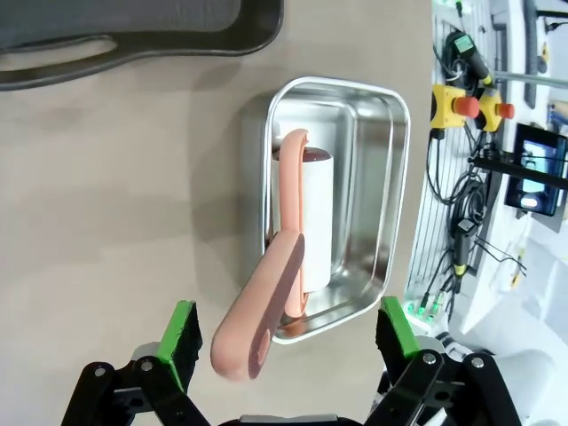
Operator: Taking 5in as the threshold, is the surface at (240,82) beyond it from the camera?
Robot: Yes
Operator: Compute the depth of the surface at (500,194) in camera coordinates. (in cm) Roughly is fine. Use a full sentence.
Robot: The surface at (500,194) appears at a camera distance of 77cm.
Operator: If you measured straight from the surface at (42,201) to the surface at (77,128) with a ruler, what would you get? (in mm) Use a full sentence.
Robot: The surface at (42,201) and the surface at (77,128) sit about 51mm from each other.
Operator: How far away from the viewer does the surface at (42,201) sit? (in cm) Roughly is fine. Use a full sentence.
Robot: Relative to the camera, the surface at (42,201) sits at a depth of 16cm.
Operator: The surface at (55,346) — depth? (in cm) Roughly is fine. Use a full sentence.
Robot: The camera is separated from the surface at (55,346) by 19cm.
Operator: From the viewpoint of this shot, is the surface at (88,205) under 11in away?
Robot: Yes
